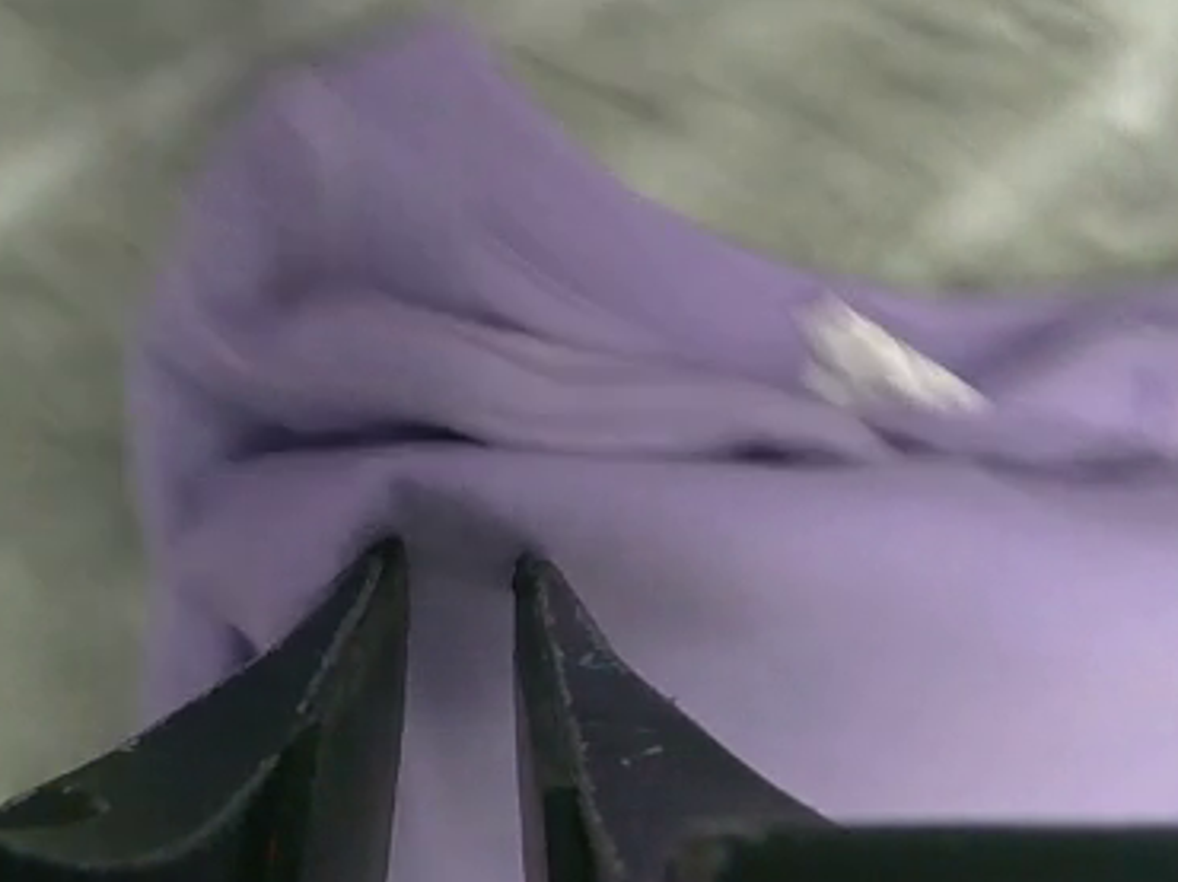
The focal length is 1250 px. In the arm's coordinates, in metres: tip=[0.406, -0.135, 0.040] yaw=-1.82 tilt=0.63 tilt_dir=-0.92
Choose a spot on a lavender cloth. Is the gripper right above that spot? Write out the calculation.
Lavender cloth: at (1045, 587)
Going straight down, the gripper lands at: (408, 521)
Offset right in the image ≈ 0.108 m
Offset up in the image ≈ -0.029 m
Image right, in the arm's axes = (cos(yaw), sin(yaw)) = (cos(-1.82), sin(-1.82)) = (-0.247, -0.969)
Image up, in the arm's axes = (-sin(yaw), cos(yaw)) = (0.969, -0.247)
Move = offset right × image right + offset up × image up = 0.108 × (-0.247, -0.969) + (-0.029) × (0.969, -0.247) = (-0.055, -0.097) m
Goal = tip + move = (0.406, -0.135) + (-0.055, -0.097) = (0.351, -0.232) m
Length of the move = √((-0.055)² + (-0.097)²) = 0.112 m
Lined up (within 0.02 m)? 0.112 ≥ 0.02, so no
